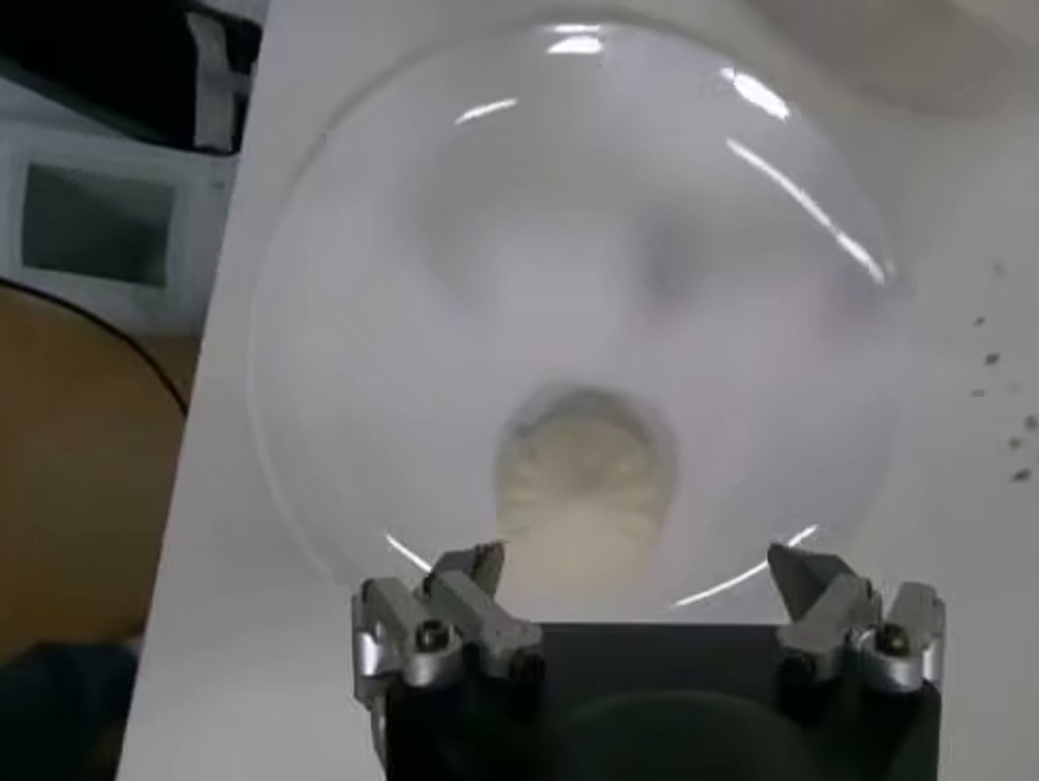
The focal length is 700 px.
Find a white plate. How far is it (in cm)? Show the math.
Location: (577, 217)
Opposite edges: (253, 321), (889, 321)
Apparent size = 889 − 253 = 636 px
Physical size ≈ 30.8 cm
Distance = focal length × physical size / apparent size = 700 × 30.8 / 636 = 33.9 cm
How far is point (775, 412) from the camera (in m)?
0.36
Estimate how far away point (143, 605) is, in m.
1.05
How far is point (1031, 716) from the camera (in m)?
0.37
